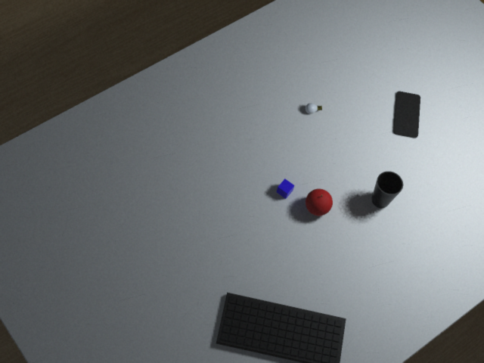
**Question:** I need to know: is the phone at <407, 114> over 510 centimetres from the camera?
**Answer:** No

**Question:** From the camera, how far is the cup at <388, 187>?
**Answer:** 213 centimetres

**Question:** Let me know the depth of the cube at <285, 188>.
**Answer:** 210 centimetres

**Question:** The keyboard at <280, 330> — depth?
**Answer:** 194 centimetres

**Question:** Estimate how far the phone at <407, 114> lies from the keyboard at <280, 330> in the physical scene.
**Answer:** 75 centimetres

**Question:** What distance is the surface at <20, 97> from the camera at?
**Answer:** 294 centimetres

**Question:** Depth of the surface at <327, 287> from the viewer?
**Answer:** 202 centimetres

